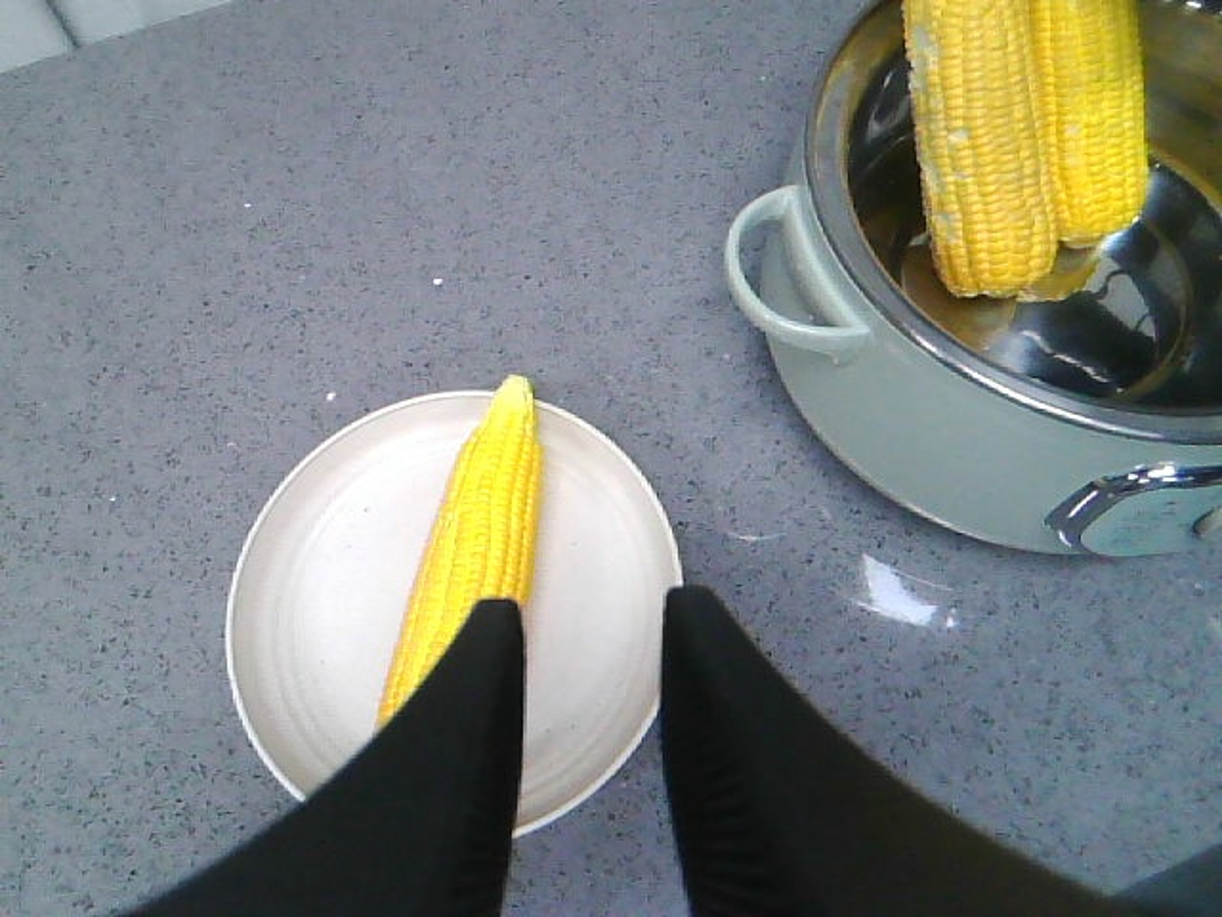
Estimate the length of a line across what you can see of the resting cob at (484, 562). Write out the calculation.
Actual span ≈ 4.6 cm
Edges: (429, 544), (532, 578)
Span in pixels = √((532 − 429)² + (578 − 544)²) = 108 px
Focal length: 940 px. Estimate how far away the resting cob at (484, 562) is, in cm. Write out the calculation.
Distance = focal length × actual span / span in pixels = 940 × 4.6 / 108 = 40.0 cm
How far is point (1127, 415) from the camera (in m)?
0.316
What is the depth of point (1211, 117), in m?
0.428
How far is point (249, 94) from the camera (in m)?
0.572
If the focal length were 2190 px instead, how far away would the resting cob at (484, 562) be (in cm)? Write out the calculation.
Distance = focal length × actual span / span in pixels = 2190 × 4.6 / 108 = 93.3 cm
